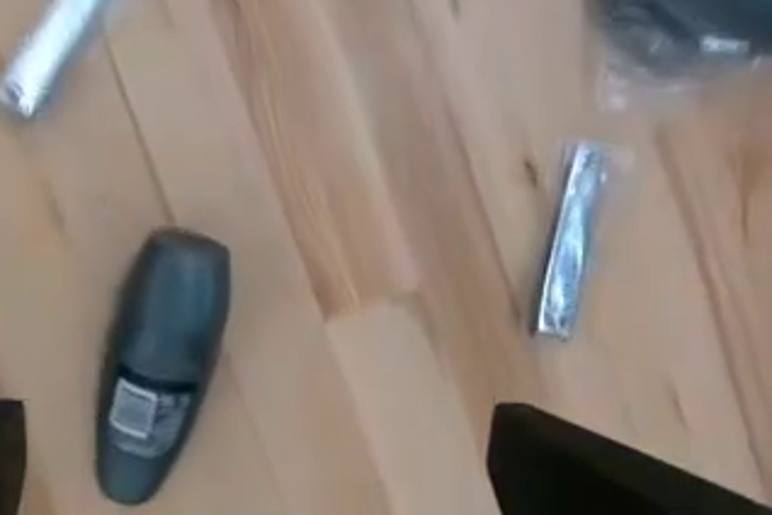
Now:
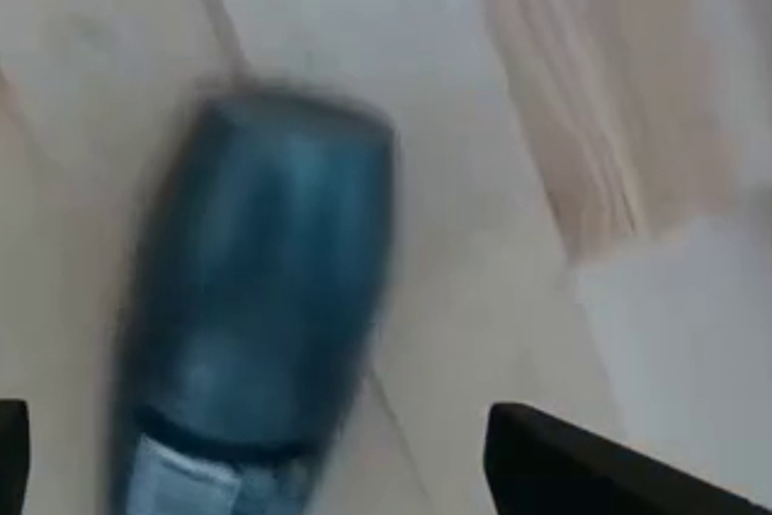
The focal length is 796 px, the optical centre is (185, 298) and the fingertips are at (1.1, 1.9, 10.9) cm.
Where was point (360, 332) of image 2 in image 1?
[219, 335]
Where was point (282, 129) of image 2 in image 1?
[181, 248]
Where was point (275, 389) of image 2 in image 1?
[173, 354]
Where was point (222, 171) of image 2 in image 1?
[156, 266]
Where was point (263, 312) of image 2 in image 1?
[169, 321]
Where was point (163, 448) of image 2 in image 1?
[124, 381]
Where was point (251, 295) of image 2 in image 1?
[164, 315]
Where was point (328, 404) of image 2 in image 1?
[203, 367]
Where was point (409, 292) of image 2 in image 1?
[243, 324]
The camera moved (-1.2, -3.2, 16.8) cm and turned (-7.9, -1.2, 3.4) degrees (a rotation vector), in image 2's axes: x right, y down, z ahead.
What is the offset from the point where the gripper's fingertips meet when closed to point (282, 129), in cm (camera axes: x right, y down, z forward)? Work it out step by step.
Match in image 1: (181, 248)
Lens distortion: small
Without the rotation = (181, 248) rotated by (7.9, 1.2, -3.4) degrees = (191, 136)
Disparity in x = 191 - 282 = -91 px
Pixels from centre = 191 - 185 = 6 px
Depth = (focal length * move right - pixels from centre * move ahead) / disparity = (796 * (-1.2) - 6 * 16.8) / (-91) = (-955.2 - 100.8) / (-91) = -1056 / (-91) = 11.6 cm
Right of the camera = (x - centre x) * depth / focal length = (282 - 185) * 11.6 / 796 = 1.4 cm
Down from the camera = (y - centre y) * depth / focal length = (129 - 298) * 11.6 / 796 = -2.5 cm
From the fingertips = (right, down, depth) - fingertips = (1.4, -2.5, 11.6) - (1.1, 1.9, 10.9) = (0.3, -4.4, 0.7) cm
Between the fingers? no
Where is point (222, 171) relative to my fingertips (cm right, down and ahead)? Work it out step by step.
Match in image 1: (156, 266)
Lens distortion: small
Without the rotation = (156, 266) rotated by (7.9, 1.2, -3.4) degrees = (167, 156)
Disparity in x = 167 - 222 = -55 px
Pixels from centre = 167 - 185 = -18 px
Depth = (focal length * move right - pixels from centre * move ahead) / disparity = (796 * (-1.2) - (-18) * 16.8) / (-55) = (-955.2 - (-302.4)) / (-55) = -652.8 / (-55) = 11.9 cm
Right of the camera = (x - centre x) * depth / focal length = (222 - 185) * 11.9 / 796 = 0.6 cm
Down from the camera = (y - centre y) * depth / focal length = (171 - 298) * 11.9 / 796 = -1.9 cm
From the fingertips = (right, down, depth) - fingertips = (0.6, -1.9, 11.9) - (1.1, 1.9, 10.9) = (-0.5, -3.8, 1.0) cm
Between the fingers? no
